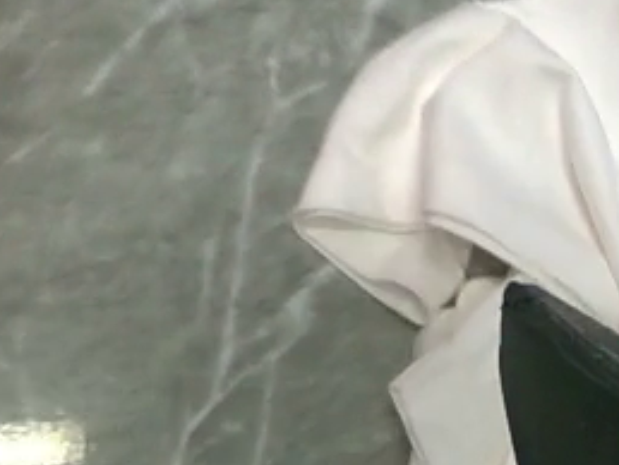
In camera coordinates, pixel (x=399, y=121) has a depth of 16 inches.
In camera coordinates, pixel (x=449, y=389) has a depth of 14 inches.
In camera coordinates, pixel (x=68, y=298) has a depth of 15 inches.
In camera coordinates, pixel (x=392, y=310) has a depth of 16 inches.
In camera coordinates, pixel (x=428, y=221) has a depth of 15 inches.
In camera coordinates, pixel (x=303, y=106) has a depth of 17 inches.
